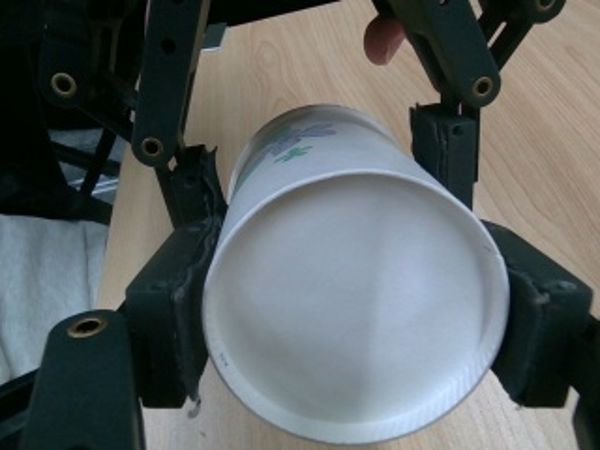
> Camera-to-point at (291,57) range?
Options: 356 mm | 88 mm | 44 mm | 177 mm
356 mm
> Please compute the straight-line distance between the point at (218,353) and the point at (329,293).
Options: 23 mm | 5 mm | 49 mm | 10 mm
23 mm
> In this image, which is closer: the point at (329,293) or the point at (437,23)?
Options: the point at (329,293) | the point at (437,23)
the point at (329,293)
> Distance from the point at (370,306) to the point at (291,57)?
Options: 185 mm | 327 mm
327 mm
> Estimate how far from the lens the point at (218,353) is.
Options: 37 mm | 145 mm | 73 mm | 289 mm
73 mm
